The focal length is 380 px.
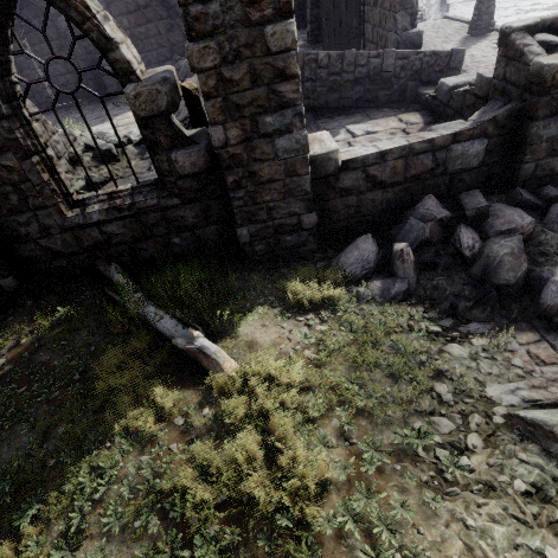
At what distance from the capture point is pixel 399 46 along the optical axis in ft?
36.7

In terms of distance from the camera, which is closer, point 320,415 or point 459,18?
point 320,415

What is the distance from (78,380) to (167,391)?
1261 mm

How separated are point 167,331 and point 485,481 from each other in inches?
160

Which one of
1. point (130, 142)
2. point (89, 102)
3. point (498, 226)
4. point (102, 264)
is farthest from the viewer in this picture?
point (89, 102)

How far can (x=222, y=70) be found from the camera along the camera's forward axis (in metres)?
5.00

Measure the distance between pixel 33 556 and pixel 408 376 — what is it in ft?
14.3

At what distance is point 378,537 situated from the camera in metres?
3.21

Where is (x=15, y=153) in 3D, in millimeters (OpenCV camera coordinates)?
(-3857, -1818, 5452)

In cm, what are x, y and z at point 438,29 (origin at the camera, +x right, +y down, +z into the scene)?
(735, -1152, 1901)

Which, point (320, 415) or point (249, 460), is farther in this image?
point (320, 415)

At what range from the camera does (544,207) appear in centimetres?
635

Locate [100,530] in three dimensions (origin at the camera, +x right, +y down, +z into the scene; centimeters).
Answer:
(-175, 246, 344)

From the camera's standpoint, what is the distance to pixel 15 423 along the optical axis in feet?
14.8

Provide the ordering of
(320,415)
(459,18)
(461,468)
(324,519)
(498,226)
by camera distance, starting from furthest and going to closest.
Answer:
(459,18) > (498,226) > (320,415) > (461,468) > (324,519)

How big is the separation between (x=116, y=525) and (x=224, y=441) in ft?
4.17

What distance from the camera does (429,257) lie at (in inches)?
241

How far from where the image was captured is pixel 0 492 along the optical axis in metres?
3.71

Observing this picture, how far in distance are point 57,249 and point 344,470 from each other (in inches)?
231

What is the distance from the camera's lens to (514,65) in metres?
6.30

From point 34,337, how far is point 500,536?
6.41 meters

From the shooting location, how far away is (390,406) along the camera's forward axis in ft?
14.2
